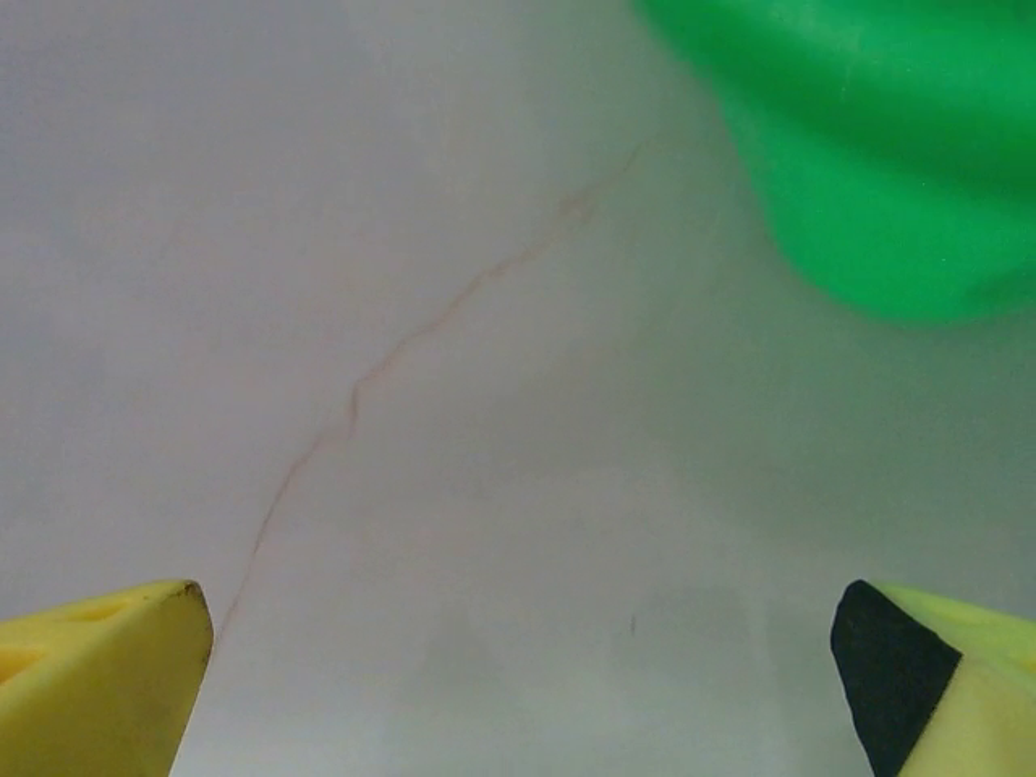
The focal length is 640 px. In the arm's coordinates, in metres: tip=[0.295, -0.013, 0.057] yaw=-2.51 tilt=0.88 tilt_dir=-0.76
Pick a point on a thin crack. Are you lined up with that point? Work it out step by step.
Thin crack: pixel (420, 337)
Where the gripper would land if it went straight down: (567, 627)
Gap right in the image ~ -0.038 m
Gap up in the image ~ 0.072 m
Image right, in the arm's axes = (cos(yaw), sin(yaw)) = (cos(-2.51), sin(-2.51)) = (-0.807, -0.590)
Image up, in the arm's axes = (-sin(yaw), cos(yaw)) = (0.590, -0.807)
Move = gap right * image right + gap up * image up = -0.038 * (-0.807, -0.590) + 0.072 * (0.590, -0.807) = (0.073, -0.036) m
New position = tip + move = (0.295, -0.013) + (0.073, -0.036) = (0.368, -0.049) m
Length of the move = sqrt(0.073**2 + (-0.036)**2) = 0.081 m
Lined up (within 0.02 m)? 0.081 >= 0.02, so no
